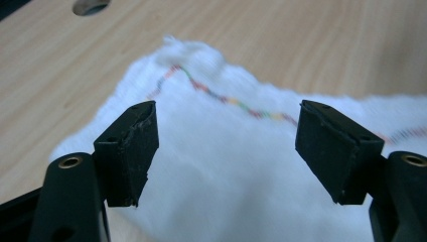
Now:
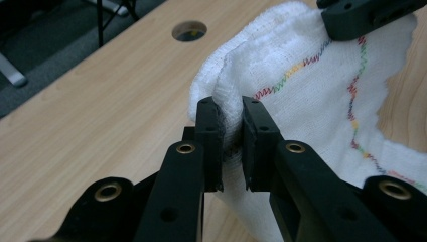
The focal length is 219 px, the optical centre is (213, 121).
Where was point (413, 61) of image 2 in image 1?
[320, 18]
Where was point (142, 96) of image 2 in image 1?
[25, 78]
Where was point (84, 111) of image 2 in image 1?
out of view
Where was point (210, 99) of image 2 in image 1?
on the gripper
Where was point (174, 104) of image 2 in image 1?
[58, 84]
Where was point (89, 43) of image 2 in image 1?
hidden
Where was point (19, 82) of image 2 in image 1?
out of view
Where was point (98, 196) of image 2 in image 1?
on the gripper
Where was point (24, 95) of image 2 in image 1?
out of view
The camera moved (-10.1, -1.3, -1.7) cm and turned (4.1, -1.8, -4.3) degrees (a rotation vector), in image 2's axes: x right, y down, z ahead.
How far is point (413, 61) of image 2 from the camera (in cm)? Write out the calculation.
Match in image 1: (320, 18)
Lens distortion: small
With the camera's turn undone = (320, 18) rotated by (-4.1, 1.8, 4.3) degrees = (332, 43)
Disparity in x = 332 - 413 = -81 px
Pixels from centre = 332 - 213 = 119 px
Depth = (focal length · move right - pixels from centre · move ahead) / disparity = (219 · (-10.1) - 119 · (-1.7)) / (-81) = (-2211.9 - (-202.3)) / (-81) = -2009.6 / (-81) = 24.8 cm
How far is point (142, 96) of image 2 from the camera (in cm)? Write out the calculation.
Match in image 1: (25, 78)
Lens distortion: small
With the camera's turn undone = (25, 78) rotated by (-4.1, 1.8, 4.3) degrees = (42, 82)
Disparity in x = 42 - 142 = -100 px
Pixels from centre = 42 - 213 = -171 px
Depth = (focal length · move right - pixels from centre · move ahead) / disparity = (219 · (-10.1) - (-171) · (-1.7)) / (-100) = (-2211.9 - 290.7) / (-100) = -2502.6 / (-100) = 25.0 cm
